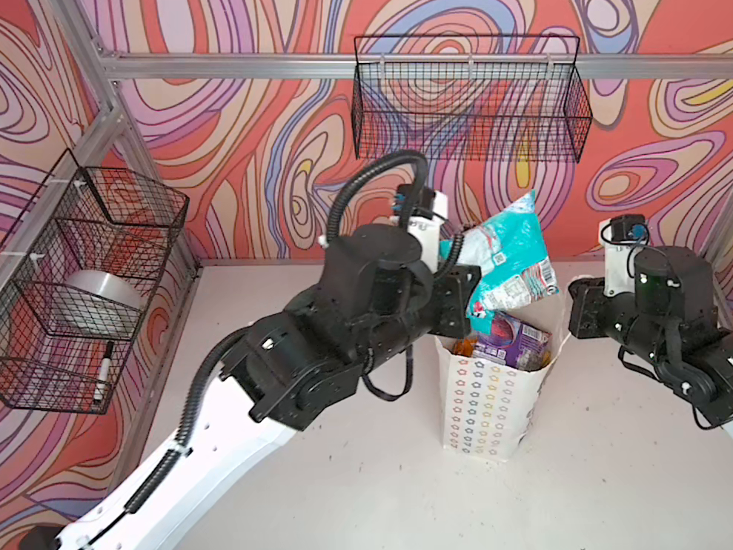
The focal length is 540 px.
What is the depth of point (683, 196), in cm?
116.9
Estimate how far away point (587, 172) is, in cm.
112.0
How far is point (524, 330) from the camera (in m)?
0.850
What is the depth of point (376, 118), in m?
1.031
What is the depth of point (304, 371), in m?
0.394
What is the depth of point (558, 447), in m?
0.946
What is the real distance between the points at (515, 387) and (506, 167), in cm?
53.5
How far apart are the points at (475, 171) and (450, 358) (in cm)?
51.4
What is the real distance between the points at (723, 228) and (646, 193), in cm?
20.5
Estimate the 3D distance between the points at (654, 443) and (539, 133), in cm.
61.8
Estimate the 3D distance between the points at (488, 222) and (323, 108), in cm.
54.2
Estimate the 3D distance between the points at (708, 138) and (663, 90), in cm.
15.3
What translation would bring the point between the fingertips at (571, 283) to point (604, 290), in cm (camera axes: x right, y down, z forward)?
1.0, 1.4, -10.6
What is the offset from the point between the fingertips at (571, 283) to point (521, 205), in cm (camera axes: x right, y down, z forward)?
-8.7, -8.3, -11.0
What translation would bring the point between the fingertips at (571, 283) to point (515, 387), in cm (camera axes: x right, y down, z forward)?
-7.1, 14.4, 3.2
